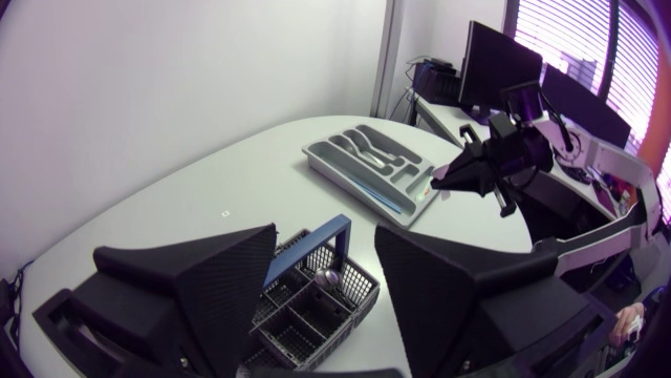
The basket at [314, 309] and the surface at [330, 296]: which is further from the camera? the basket at [314, 309]
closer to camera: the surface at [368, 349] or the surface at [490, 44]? the surface at [368, 349]
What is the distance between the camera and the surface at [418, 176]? ~63.5 cm
